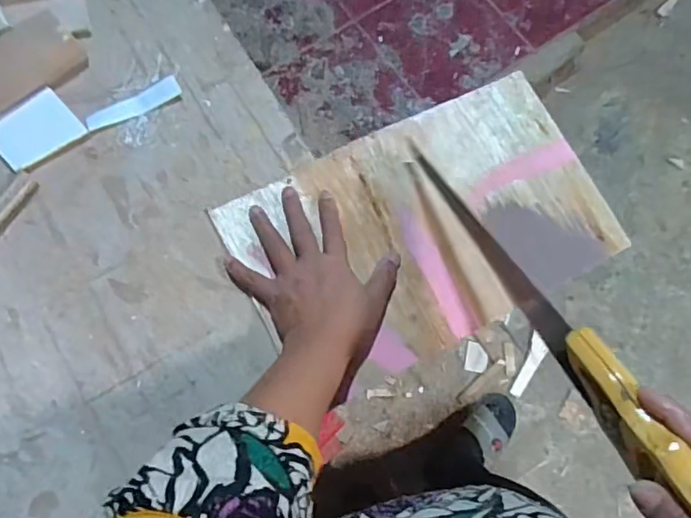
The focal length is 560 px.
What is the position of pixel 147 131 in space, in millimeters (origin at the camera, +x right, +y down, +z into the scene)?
(-192, -124, 577)

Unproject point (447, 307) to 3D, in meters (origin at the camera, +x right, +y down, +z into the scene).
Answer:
(0.099, 0.046, 0.529)

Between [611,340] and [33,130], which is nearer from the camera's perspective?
[33,130]

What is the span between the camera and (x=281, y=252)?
0.532 m

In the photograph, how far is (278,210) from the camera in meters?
0.550

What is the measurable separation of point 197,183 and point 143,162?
0.187ft

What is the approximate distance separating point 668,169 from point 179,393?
127.7 centimetres

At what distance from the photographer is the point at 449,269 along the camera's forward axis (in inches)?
21.33

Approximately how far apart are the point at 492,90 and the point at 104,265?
424mm

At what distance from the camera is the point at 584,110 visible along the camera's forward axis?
1.361 metres

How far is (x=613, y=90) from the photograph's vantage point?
1.385 m

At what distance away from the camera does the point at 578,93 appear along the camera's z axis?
53.93 inches

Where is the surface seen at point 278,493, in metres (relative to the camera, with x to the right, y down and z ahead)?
(-0.039, 0.141, 0.337)

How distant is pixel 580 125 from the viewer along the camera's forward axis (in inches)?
52.97

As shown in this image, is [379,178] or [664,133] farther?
[664,133]

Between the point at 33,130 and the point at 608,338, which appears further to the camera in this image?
the point at 608,338

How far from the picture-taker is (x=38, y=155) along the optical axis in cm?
56.1

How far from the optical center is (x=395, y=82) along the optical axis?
125.0cm

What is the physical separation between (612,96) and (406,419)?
0.954 meters

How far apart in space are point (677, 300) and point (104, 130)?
1.206 m

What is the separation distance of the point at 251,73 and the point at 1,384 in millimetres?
370
